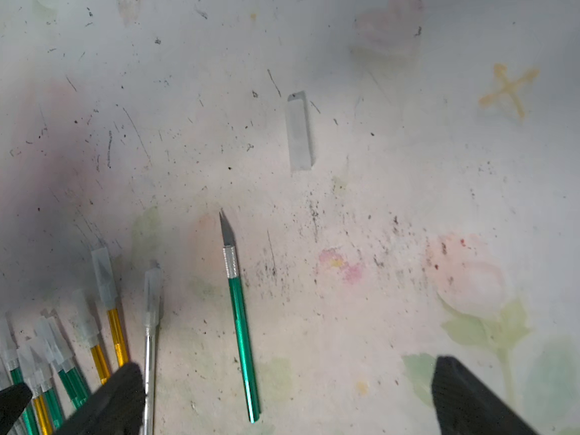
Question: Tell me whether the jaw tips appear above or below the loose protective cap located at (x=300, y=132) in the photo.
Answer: below

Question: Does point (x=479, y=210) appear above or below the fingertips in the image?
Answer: above

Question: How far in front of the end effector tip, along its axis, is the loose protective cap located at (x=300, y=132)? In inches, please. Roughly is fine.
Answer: 5in

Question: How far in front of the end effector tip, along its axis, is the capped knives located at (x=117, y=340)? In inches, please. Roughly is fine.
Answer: 5in

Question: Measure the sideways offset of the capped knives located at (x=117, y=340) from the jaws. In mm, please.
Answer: left 140mm

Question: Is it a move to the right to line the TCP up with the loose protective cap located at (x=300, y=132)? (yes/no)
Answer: yes

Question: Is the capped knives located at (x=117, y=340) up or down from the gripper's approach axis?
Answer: down

